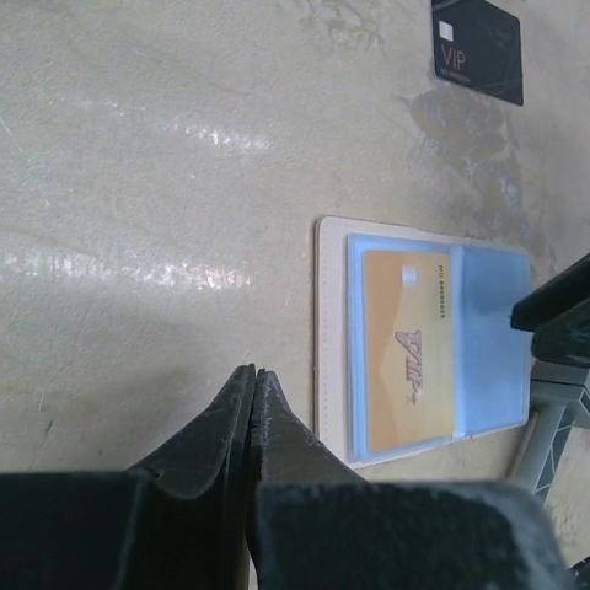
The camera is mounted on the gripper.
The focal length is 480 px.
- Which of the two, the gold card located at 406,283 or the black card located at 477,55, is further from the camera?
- The black card
